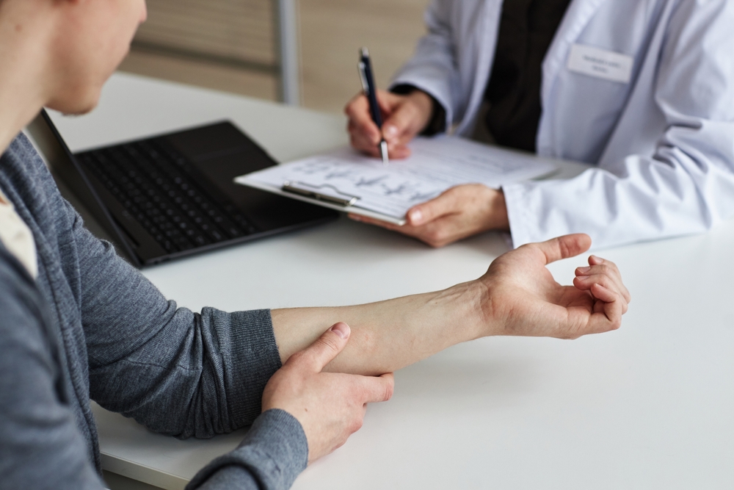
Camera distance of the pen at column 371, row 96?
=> It's roughly 41.2 inches from the lens.
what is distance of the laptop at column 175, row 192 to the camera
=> Roughly 38.7 inches.
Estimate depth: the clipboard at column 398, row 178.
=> Somewhere near 38.7 inches.
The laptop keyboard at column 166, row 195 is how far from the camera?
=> Looks like 38.5 inches.
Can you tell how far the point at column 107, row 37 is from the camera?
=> It's roughly 25.7 inches from the lens.
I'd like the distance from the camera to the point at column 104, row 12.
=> Its depth is about 25.5 inches.
